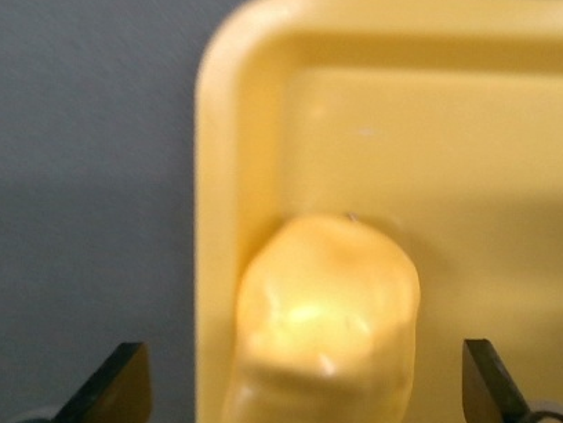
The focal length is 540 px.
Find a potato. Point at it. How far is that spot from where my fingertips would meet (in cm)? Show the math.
Where the fingertips would meet: at (307, 375), depth ≈ 16.4 cm
Potato: at (323, 368), depth ≈ 16.2 cm
Ahead = object depth − fingertip depth = 16.2 − 16.4 = -0.2 cm
Right of the fingertips ≈ 0.5 cm
Down from the fingertips ≈ -0.3 cm
Straight-line distance = √(ahead² + right² + down²) = √((-0.2)² + 0.5² + (-0.3)²) = 0.6 cm
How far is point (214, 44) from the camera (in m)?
0.180
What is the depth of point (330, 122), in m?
0.207
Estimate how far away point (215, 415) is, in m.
0.195
